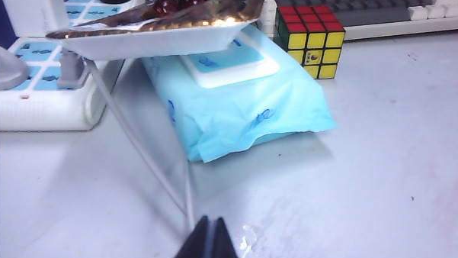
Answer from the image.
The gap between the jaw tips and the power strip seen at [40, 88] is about 245mm.
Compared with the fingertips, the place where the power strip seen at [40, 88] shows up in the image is higher.
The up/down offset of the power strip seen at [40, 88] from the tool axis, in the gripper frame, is 62mm down.
